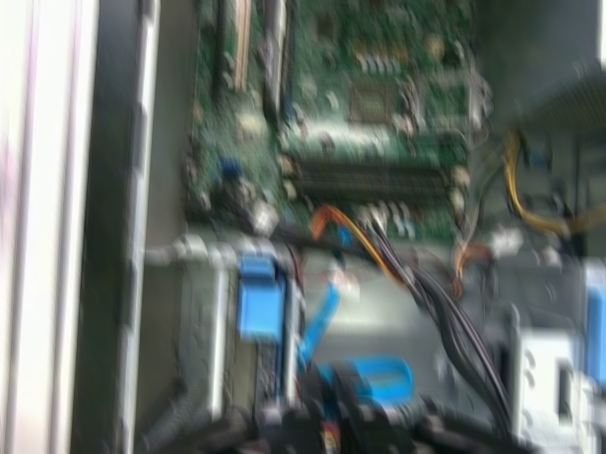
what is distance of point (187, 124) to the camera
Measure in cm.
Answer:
33.4 cm.
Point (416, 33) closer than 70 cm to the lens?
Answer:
Yep.
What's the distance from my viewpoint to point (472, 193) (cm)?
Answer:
35.2 cm.
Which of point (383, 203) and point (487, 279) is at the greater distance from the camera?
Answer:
Point (383, 203).
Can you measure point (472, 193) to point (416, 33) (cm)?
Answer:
15.2 cm.
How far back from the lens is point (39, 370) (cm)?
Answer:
34.9 cm.
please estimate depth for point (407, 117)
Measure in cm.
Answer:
34.4 cm.
